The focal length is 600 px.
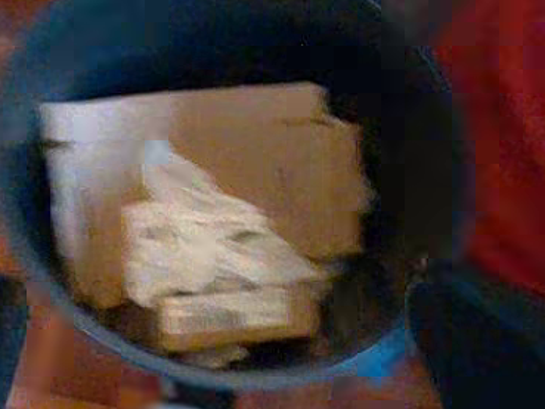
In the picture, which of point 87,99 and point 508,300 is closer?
point 508,300

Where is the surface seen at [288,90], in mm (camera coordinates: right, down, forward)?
(10, -81, 438)

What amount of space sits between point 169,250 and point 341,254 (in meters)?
0.124

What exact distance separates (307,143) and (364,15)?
0.091 m

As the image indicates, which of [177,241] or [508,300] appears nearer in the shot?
[508,300]

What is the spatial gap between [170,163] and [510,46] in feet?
0.738

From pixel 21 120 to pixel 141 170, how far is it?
8.5cm

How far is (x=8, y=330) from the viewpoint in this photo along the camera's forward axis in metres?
0.090

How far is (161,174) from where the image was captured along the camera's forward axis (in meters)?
0.411

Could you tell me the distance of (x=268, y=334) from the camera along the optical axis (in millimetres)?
387

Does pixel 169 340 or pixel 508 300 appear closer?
pixel 508 300

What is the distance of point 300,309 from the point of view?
15.77 inches

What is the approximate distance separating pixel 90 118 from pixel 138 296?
0.130 m

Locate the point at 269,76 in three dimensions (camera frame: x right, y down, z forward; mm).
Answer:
(-4, -99, 476)

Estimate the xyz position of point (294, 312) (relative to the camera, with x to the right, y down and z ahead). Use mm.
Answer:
(14, 72, 398)

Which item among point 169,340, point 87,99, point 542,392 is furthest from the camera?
point 87,99

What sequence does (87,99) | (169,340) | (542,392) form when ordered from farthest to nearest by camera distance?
1. (87,99)
2. (169,340)
3. (542,392)

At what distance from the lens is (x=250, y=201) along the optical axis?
0.418 meters

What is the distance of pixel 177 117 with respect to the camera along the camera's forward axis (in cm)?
42.2

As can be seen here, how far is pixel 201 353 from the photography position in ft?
1.227

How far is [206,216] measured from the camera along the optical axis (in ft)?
1.320

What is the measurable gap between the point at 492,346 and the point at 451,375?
1.3cm

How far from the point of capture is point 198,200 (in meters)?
0.408
